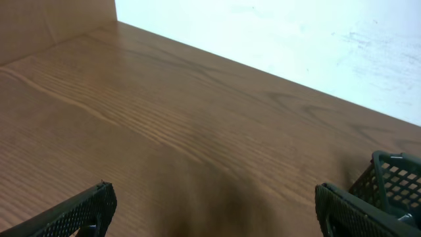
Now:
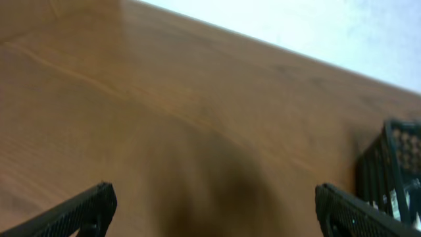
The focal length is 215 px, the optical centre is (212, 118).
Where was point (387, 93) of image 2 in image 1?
[376, 121]
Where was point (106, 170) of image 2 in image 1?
hidden
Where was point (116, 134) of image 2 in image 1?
[106, 164]
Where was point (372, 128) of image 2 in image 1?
[363, 159]
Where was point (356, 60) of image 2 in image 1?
[345, 89]
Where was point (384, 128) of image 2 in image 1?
[373, 160]
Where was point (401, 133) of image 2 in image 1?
[390, 165]
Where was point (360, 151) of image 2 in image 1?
[352, 181]
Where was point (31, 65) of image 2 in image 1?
[25, 90]
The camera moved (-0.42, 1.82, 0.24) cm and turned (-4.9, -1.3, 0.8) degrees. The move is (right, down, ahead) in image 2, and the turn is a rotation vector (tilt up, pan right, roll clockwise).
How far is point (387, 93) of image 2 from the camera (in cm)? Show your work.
In image 1: (376, 121)
Lens distortion: small
With the camera's turn undone = (376, 121) rotated by (4.9, 1.3, -0.8) degrees = (384, 100)
Shift in y = 100 - 93 = 7 px, too small to triangulate
Estimated depth: about 49.0 cm
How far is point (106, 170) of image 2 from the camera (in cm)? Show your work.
In image 1: hidden, so can't triangulate
Estimated depth: about 28.0 cm
